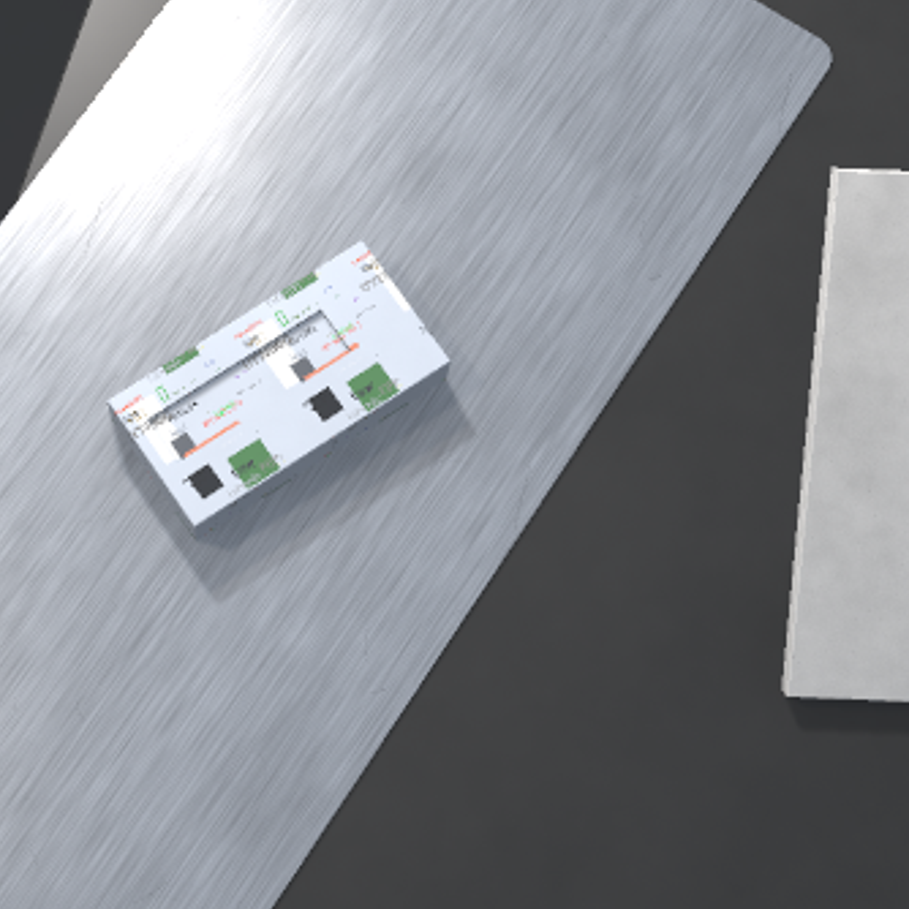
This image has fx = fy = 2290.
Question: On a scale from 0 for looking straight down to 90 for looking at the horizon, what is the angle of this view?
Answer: 18°

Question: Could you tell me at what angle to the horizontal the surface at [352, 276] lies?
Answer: 0°

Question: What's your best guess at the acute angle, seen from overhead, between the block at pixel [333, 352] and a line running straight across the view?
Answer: 35°

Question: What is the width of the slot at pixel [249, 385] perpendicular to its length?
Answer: 1.0 inches

